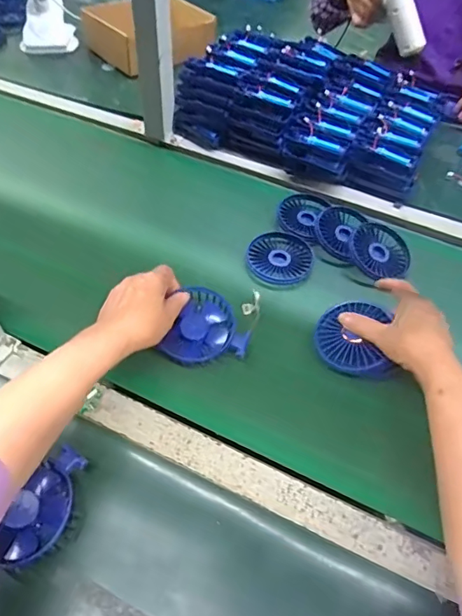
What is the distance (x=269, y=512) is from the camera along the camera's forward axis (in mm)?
418

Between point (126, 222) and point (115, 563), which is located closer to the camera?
point (115, 563)

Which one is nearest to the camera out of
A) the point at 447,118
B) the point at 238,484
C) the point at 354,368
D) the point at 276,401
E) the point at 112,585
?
the point at 112,585

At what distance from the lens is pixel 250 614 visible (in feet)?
1.227

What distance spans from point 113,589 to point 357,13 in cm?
87.7

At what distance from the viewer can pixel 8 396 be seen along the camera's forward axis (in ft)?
1.140

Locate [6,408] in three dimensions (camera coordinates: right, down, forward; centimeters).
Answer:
(-16.2, 7.3, 33.9)

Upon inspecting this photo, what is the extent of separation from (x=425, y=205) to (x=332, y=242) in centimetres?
16.5

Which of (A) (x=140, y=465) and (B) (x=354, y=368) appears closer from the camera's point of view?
(A) (x=140, y=465)

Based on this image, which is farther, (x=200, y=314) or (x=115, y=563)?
(x=200, y=314)

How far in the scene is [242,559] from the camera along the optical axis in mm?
394

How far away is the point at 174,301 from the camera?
0.505m

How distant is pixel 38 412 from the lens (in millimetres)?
347

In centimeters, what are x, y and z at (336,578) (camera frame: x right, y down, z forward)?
(8.7, 22.3, 38.6)

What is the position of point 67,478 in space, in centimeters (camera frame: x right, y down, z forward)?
(-14.3, 14.9, 41.1)

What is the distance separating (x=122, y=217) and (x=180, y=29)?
0.373 metres

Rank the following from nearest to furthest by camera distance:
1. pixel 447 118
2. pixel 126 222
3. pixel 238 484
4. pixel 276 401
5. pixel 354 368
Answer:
pixel 238 484 → pixel 354 368 → pixel 276 401 → pixel 447 118 → pixel 126 222

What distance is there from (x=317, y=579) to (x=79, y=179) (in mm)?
868

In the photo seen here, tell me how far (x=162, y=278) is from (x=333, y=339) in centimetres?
19.5

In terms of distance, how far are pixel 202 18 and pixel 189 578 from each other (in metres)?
0.881

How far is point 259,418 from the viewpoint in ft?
1.801

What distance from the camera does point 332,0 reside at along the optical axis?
882mm

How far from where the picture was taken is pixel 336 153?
66.5cm
